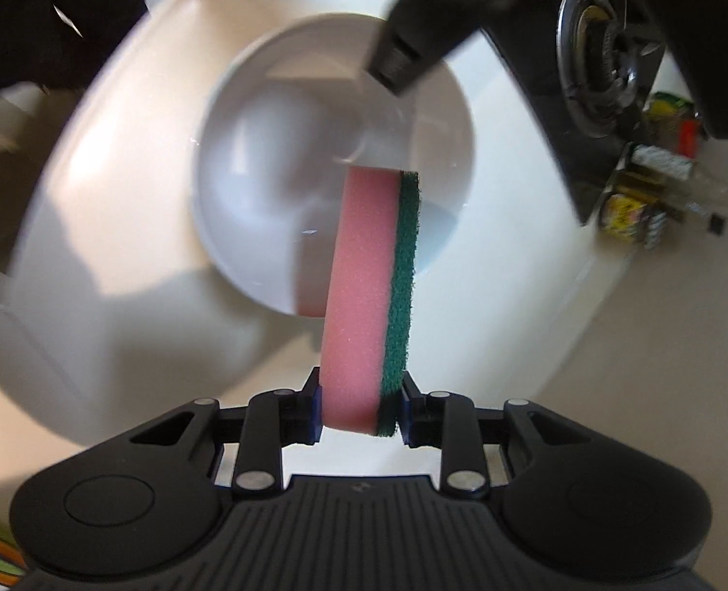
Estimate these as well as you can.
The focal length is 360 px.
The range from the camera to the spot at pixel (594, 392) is 17 in.
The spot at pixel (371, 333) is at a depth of 5 in.
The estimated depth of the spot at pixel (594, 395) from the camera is 17 in.
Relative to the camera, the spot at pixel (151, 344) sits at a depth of 7 in.
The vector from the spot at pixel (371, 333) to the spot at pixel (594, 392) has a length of 18 in.
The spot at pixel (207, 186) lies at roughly 6 in from the camera.
